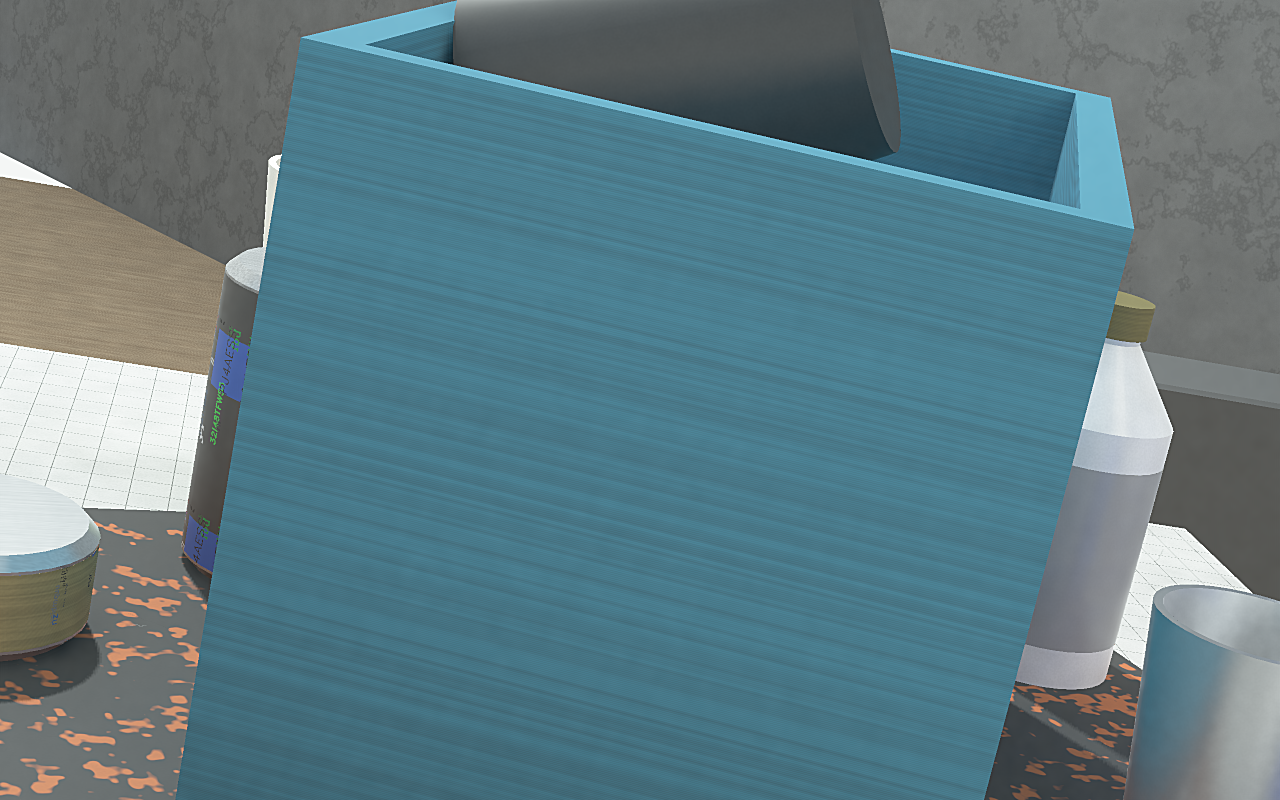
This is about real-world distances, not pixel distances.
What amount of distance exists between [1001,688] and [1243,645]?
0.699 feet

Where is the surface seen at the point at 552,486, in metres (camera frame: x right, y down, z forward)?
(-0.021, 0.021, 0.568)

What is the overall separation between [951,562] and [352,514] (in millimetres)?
148

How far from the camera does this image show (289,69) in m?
4.553

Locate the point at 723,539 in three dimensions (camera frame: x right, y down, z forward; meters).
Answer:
(0.020, 0.034, 0.563)

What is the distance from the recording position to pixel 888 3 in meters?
3.515

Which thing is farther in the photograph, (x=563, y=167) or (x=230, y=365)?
(x=230, y=365)

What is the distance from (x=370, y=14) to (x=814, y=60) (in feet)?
12.600

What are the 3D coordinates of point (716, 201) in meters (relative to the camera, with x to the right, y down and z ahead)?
(0.018, -0.046, 0.545)

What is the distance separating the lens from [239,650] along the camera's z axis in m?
0.593

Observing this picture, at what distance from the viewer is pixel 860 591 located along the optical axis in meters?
0.560

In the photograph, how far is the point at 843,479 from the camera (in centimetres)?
55.5

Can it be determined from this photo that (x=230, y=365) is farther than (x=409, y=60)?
Yes

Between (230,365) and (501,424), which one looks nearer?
(501,424)

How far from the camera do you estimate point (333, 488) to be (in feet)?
1.897

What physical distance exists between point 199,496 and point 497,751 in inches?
10.05

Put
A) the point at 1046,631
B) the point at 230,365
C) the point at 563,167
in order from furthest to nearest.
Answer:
the point at 1046,631 → the point at 230,365 → the point at 563,167

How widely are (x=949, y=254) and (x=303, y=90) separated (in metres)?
0.158

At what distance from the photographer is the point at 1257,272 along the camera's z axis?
310.4 centimetres

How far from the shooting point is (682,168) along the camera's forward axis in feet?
1.787

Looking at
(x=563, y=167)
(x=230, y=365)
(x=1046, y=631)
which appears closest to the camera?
(x=563, y=167)

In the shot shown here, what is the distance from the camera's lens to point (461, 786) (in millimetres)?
590
